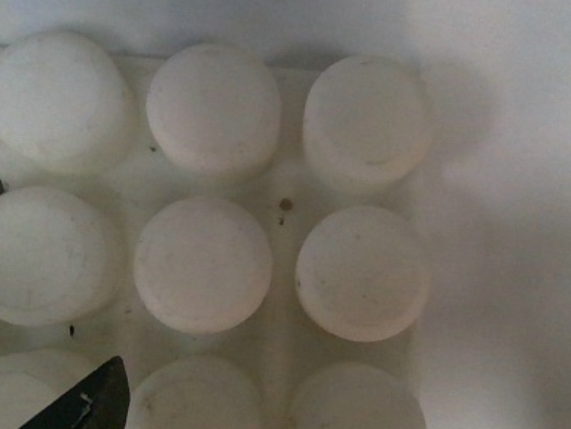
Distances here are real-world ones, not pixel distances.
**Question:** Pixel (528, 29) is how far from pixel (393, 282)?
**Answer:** It's about 75mm.

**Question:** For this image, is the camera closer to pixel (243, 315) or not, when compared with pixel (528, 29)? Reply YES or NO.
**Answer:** YES.

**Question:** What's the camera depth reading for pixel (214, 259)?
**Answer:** Close to 111mm.

